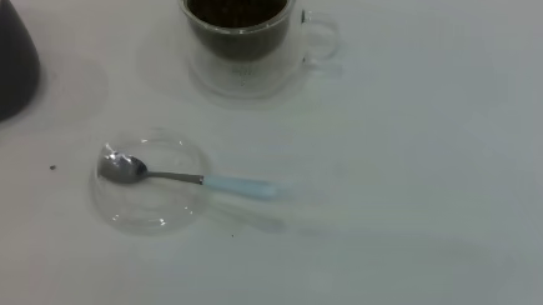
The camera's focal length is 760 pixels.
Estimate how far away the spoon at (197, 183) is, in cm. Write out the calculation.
Actual size ~ 13.2 cm
Endpoints: (99, 163), (271, 198)
Apparent size = sqrt((271 - 99)**2 + (198 - 163)**2) = 176 px
Distance = focal length * actual size / apparent size = 760 * 13.2 / 176 = 57.0 cm
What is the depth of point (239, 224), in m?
0.55
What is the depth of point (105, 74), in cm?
62.1
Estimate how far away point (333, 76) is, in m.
0.63
